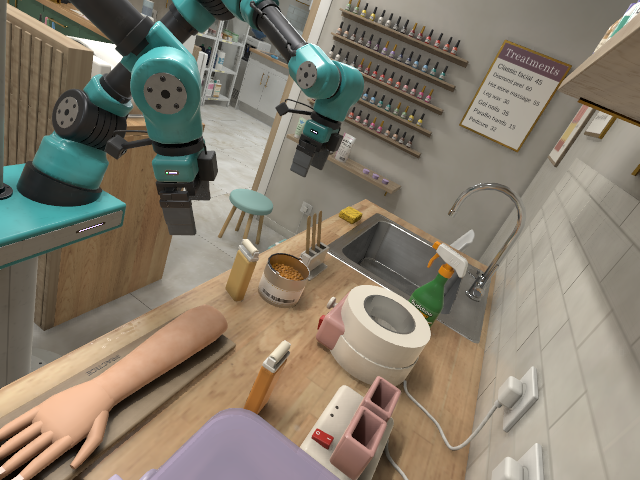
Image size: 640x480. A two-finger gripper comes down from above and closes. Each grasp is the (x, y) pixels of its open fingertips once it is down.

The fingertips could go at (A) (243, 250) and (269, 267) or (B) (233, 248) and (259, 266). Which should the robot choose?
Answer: B

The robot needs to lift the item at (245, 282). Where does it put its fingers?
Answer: [[231, 248], [261, 267]]

